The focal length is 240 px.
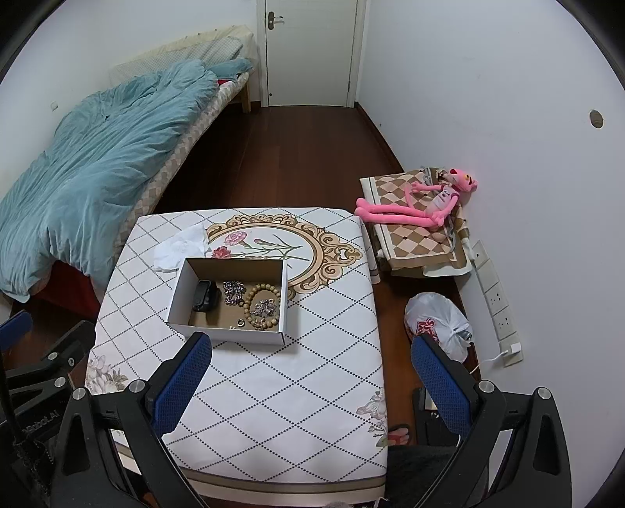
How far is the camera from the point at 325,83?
179.4 centimetres

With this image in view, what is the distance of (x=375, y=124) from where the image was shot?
1.60m

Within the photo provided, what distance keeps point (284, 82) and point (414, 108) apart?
1.42 metres

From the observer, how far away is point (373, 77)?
1.42 meters

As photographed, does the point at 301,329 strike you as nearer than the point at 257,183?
Yes

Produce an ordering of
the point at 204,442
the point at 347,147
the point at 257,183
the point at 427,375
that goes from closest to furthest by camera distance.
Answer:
the point at 427,375
the point at 204,442
the point at 257,183
the point at 347,147

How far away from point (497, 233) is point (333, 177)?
94.1cm

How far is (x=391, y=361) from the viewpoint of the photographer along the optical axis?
756 mm

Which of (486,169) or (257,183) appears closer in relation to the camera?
(486,169)

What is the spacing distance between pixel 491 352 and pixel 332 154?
1394mm

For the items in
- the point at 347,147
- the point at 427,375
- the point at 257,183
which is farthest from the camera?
the point at 347,147

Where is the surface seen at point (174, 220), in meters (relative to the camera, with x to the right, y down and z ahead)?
(-0.329, -0.108, 0.505)

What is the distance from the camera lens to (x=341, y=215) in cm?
52.5

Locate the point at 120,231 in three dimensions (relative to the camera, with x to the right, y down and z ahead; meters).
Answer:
(-0.482, -0.085, 0.464)

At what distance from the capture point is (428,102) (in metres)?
0.84

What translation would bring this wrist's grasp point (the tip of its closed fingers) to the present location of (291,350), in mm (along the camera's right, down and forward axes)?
(-32, 95, 230)

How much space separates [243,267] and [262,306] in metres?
0.07

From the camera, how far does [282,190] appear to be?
4.026 ft

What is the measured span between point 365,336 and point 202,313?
281mm

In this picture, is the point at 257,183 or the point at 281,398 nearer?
the point at 281,398

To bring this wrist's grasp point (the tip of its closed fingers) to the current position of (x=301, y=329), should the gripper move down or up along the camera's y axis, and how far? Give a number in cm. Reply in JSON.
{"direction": "down", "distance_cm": 6.7}

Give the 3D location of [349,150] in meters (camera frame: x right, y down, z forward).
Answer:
(0.257, -0.783, 1.494)

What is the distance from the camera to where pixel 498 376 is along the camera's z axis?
545mm

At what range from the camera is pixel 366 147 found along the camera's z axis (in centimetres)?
152.8

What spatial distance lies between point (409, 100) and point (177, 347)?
1.46 meters

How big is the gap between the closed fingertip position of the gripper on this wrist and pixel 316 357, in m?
0.25

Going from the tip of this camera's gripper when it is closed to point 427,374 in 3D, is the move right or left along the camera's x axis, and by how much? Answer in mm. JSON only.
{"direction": "right", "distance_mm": 49}
